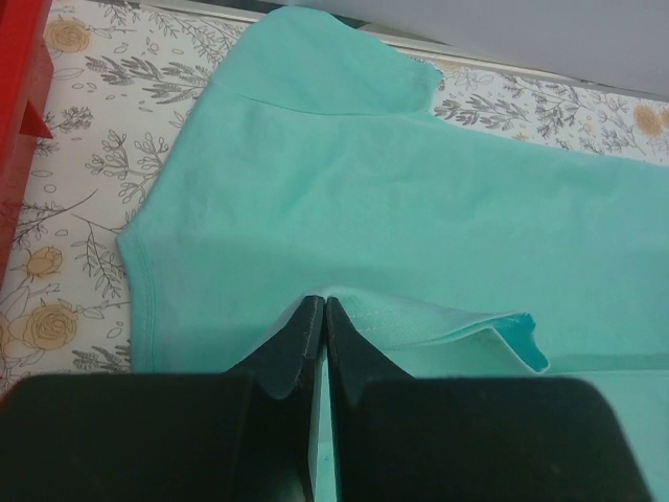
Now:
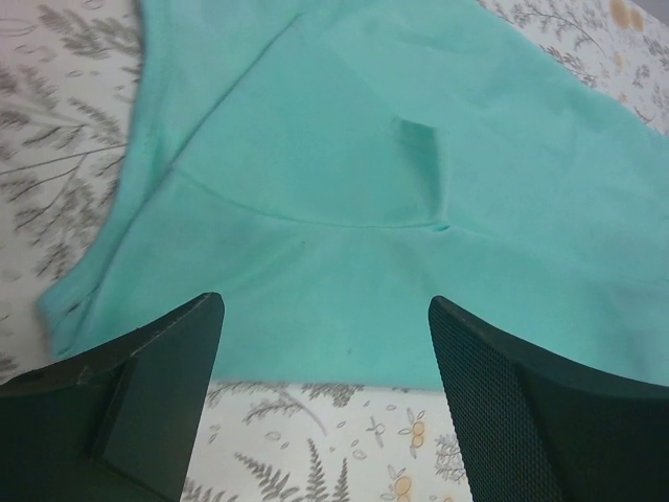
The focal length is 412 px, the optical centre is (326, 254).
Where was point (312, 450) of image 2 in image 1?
out of view
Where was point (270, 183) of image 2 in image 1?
hidden
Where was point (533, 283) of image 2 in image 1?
hidden
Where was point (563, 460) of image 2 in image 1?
on the gripper
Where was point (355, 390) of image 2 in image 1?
out of view
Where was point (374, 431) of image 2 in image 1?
out of view
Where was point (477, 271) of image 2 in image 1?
hidden
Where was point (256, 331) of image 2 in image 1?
out of view
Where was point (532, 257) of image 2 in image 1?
hidden
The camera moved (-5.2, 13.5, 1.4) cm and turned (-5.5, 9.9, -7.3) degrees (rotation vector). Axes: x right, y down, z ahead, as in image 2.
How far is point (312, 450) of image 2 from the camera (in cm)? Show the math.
Same point in image 1: out of view, so can't triangulate
Depth by eye ≈ 23.6 cm
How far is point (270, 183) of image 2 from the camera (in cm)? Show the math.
Same point in image 1: hidden, so can't triangulate
Depth by eye ≈ 24.4 cm
